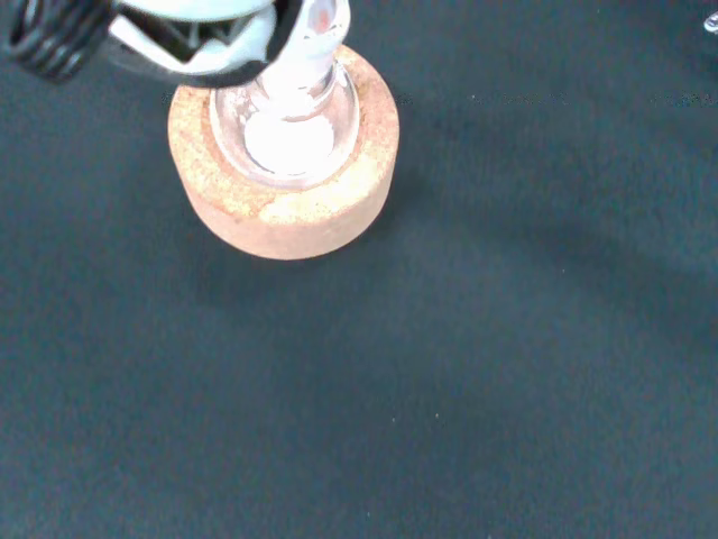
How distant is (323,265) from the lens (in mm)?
249

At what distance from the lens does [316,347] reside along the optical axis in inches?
9.37

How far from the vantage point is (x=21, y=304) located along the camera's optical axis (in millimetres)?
236

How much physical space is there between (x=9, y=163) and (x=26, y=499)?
0.120 m

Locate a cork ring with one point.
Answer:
(286,158)

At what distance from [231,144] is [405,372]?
9.8 centimetres

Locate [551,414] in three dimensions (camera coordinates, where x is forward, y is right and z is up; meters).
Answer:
(0.236, 0.065, -0.049)

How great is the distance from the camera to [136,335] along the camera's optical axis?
9.24 inches

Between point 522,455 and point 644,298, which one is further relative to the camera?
point 644,298

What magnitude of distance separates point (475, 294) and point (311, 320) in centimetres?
6.0

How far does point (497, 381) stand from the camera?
0.239 metres

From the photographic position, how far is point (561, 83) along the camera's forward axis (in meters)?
0.287

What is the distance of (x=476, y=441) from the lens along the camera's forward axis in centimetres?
23.1

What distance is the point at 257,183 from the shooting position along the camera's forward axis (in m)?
0.228

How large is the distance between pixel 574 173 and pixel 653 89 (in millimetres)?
56

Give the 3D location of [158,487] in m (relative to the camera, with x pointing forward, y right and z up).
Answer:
(0.218, -0.064, -0.069)

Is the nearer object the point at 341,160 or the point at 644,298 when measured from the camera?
the point at 341,160
